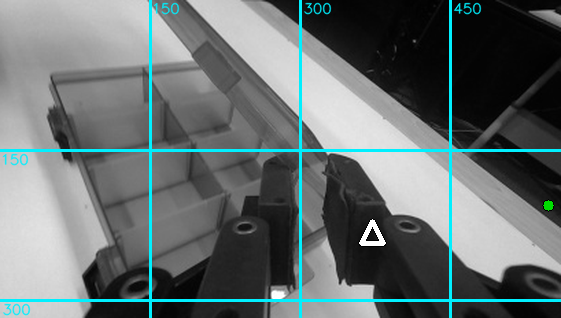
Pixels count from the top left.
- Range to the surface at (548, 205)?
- 1508 mm
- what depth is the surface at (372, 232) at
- 75 mm
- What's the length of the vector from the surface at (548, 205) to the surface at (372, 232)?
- 1989 mm
